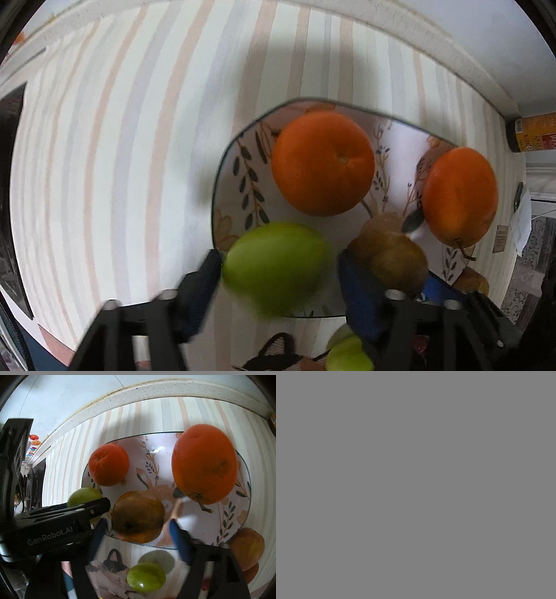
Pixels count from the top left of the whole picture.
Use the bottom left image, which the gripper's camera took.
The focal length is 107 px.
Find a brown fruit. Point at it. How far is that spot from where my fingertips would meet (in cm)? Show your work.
Where the fingertips would meet: at (138, 521), depth ≈ 12.9 cm
Brown fruit: at (138, 517), depth ≈ 9.9 cm
Forward = object depth - fingertip depth = 9.9 - 12.9 = -3.0 cm
Right of the fingertips ≈ 0.0 cm
Down from the fingertips ≈ -1.3 cm
Distance = √(forward² + right² + down²) = √((-3.0)² + 0.0² + (-1.3)²) = 3.3 cm
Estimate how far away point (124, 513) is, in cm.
10.2
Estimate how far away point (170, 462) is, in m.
0.146
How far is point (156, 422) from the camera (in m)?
0.165
